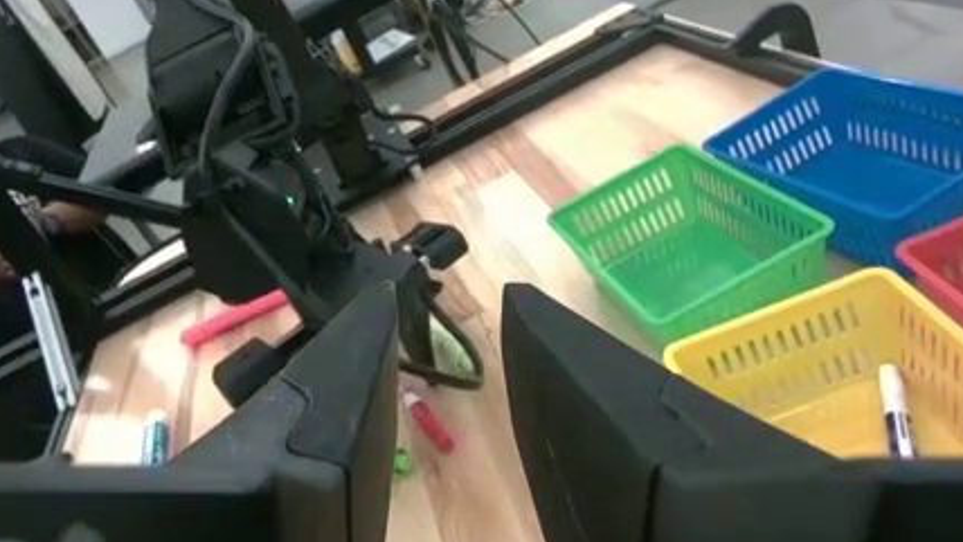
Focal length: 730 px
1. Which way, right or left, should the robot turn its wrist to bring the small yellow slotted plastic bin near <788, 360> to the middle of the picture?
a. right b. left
a
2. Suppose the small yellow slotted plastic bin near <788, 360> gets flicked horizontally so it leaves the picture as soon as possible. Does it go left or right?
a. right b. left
a
